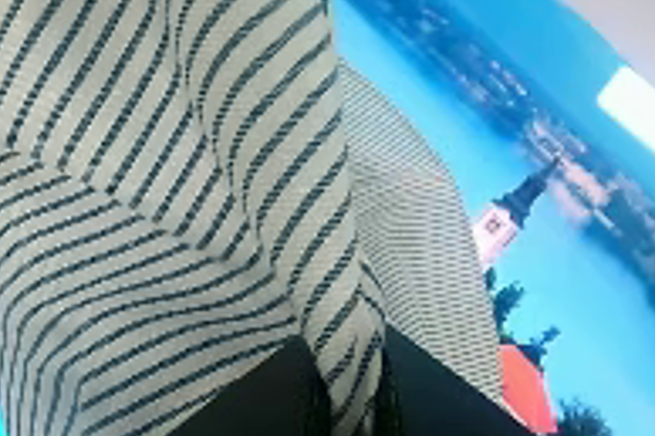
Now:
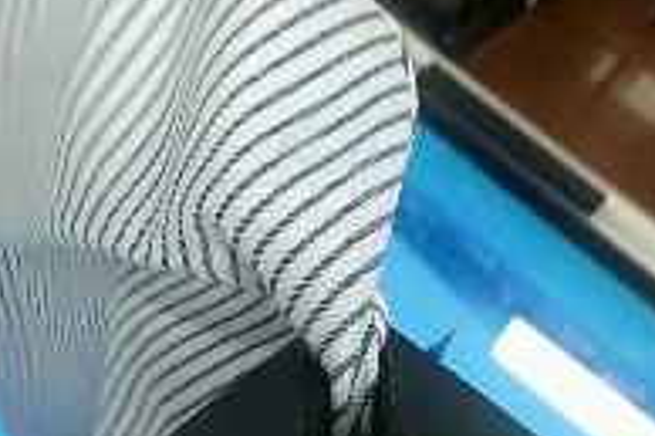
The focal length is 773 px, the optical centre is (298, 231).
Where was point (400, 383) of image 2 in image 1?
on the gripper
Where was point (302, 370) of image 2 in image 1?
on the gripper
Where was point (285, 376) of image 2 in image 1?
on the gripper
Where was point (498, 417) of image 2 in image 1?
on the gripper
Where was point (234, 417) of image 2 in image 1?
on the gripper
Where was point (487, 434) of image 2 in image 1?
on the gripper
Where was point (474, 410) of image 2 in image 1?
on the gripper
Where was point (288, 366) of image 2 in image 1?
on the gripper
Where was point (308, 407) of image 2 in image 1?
on the gripper
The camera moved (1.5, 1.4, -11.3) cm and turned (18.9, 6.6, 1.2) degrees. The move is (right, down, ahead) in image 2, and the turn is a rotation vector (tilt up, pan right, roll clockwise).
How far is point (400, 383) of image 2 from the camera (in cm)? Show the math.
Same point in image 1: it moves with the camera, so can't triangulate
Depth by eye ≈ 13.5 cm
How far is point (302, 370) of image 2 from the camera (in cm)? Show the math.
Same point in image 1: it moves with the camera, so can't triangulate
Depth by eye ≈ 13.8 cm
